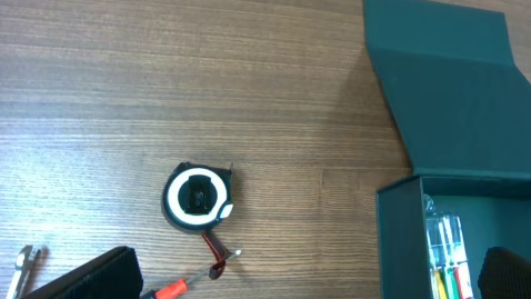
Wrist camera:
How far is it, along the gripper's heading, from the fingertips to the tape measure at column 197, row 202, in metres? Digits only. 0.162
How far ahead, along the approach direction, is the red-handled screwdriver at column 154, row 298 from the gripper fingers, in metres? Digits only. 0.122
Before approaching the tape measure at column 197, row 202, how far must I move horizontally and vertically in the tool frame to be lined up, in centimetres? 9.1 to the left; 10.0 down
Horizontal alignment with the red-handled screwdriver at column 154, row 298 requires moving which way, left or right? left
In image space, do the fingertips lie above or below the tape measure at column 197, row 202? below
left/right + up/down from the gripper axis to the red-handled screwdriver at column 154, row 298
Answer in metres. 0.121 to the left; 0.161 down
